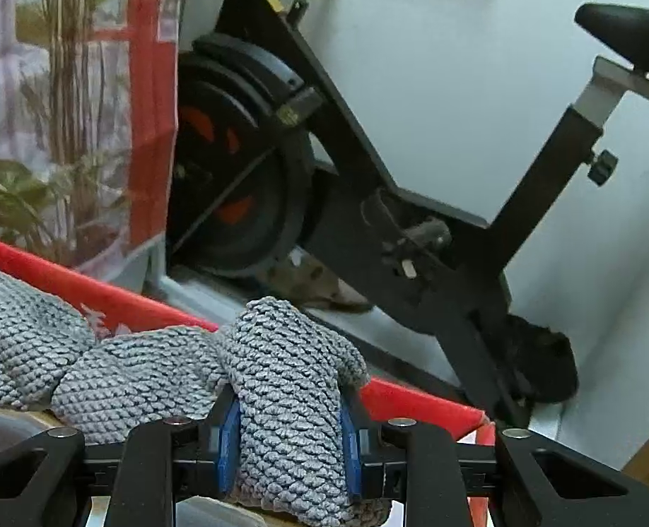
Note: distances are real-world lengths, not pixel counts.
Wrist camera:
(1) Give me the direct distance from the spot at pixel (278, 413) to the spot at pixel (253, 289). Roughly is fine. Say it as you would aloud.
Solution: one hundred seven centimetres
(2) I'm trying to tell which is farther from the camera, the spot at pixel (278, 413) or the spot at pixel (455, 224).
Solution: the spot at pixel (455, 224)
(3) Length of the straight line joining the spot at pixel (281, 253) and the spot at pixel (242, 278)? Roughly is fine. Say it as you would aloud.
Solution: sixteen centimetres
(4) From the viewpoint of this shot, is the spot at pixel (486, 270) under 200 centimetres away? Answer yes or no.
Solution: yes
